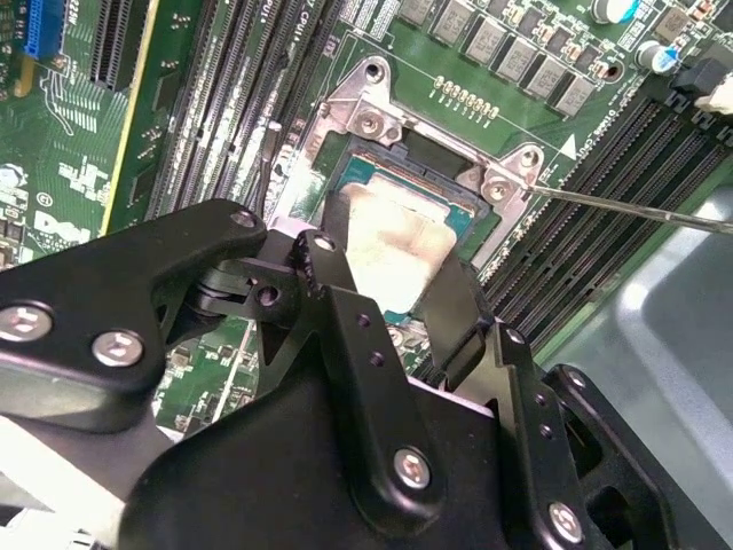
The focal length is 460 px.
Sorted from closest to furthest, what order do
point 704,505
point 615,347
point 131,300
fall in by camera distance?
point 131,300 < point 704,505 < point 615,347

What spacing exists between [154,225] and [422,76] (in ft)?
0.285

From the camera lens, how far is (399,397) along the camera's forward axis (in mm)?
75

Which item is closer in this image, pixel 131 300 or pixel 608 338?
pixel 131 300

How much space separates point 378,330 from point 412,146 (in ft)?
0.248

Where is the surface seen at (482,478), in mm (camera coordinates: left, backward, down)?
(-20, -78, 36)

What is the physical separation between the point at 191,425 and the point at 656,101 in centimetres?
22.8

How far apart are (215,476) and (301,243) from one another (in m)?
0.068

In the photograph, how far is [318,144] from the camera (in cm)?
14.4

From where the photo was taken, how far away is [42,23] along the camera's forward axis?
120 mm

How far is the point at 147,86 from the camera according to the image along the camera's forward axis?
0.354ft

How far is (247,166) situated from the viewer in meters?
0.147

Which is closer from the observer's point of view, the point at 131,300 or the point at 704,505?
the point at 131,300

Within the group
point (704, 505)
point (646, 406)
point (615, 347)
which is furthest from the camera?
point (615, 347)

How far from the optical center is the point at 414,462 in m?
0.065

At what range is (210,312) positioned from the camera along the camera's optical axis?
0.108m

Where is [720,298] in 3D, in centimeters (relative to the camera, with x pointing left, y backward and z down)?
(-11.3, -14.2, 0.8)

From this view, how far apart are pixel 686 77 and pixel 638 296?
0.080m

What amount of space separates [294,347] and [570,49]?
0.113 metres

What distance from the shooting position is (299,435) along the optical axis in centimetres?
6.9

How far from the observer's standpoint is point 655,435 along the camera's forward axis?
0.140 metres

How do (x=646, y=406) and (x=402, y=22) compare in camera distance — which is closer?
(x=402, y=22)

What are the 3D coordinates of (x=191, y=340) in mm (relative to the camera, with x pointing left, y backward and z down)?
(73, -191, 29)
